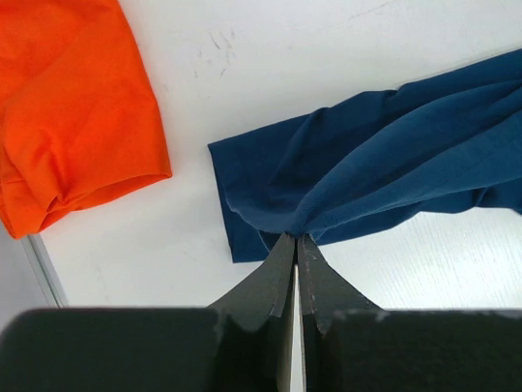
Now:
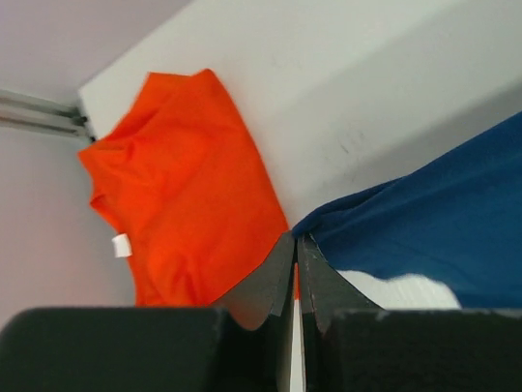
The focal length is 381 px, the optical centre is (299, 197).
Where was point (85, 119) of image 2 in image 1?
out of view
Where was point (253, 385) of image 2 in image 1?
on the gripper
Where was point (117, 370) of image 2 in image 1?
on the gripper
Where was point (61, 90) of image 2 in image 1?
out of view
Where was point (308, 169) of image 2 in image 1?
[182, 61]
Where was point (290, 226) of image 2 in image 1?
[161, 113]
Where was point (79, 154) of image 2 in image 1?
out of view
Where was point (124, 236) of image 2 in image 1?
out of view
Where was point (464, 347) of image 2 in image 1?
on the gripper
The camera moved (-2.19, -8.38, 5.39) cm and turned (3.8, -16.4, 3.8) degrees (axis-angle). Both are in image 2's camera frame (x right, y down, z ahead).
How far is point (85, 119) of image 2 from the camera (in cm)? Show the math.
Match in image 1: out of view, so can't triangulate
Depth by eye ≈ 48.8 cm
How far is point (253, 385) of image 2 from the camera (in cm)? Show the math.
Match in image 1: it moves with the camera, so can't triangulate
Depth by eye ≈ 5.6 cm
